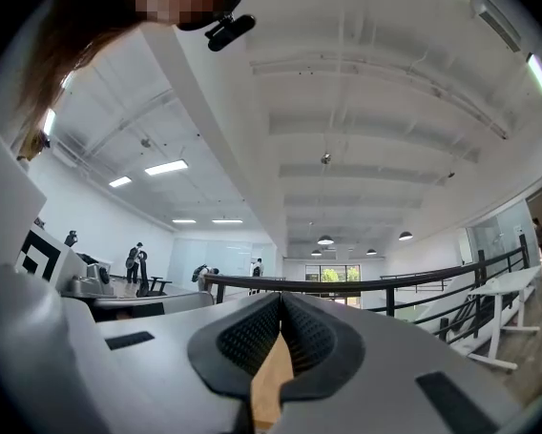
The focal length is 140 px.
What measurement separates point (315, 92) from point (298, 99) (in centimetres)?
32.0

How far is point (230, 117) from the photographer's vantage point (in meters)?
1.27

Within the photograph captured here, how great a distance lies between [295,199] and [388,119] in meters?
3.64

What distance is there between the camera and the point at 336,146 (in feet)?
9.51

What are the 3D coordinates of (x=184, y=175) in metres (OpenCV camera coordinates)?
(-2.723, -1.322, 4.140)

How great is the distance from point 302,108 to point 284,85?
523 millimetres

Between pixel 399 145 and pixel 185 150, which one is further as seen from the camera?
pixel 185 150

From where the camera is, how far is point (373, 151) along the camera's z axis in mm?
2799

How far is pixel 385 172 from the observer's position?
3312mm

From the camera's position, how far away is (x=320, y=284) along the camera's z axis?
3.329 feet

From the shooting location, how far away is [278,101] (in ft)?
7.06

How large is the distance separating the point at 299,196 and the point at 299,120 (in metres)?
2.85

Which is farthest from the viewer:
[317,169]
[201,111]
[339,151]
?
[317,169]

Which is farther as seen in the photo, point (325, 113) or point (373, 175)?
point (373, 175)

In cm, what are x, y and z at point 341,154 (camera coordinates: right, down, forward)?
(164.8, -150.9, 306.3)

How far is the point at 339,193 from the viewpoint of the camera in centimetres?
450.0

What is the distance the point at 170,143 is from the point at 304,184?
391.0 centimetres

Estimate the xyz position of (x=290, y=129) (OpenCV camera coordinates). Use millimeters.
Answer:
(377, -1775, 2652)

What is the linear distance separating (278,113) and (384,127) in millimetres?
2156

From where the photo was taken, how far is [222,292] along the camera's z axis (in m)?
1.17

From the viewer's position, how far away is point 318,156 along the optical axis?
3.30 metres

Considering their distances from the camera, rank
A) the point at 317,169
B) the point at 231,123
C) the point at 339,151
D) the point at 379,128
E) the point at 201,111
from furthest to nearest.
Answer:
the point at 317,169 > the point at 339,151 > the point at 379,128 > the point at 231,123 > the point at 201,111

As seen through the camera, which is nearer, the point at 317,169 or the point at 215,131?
the point at 215,131
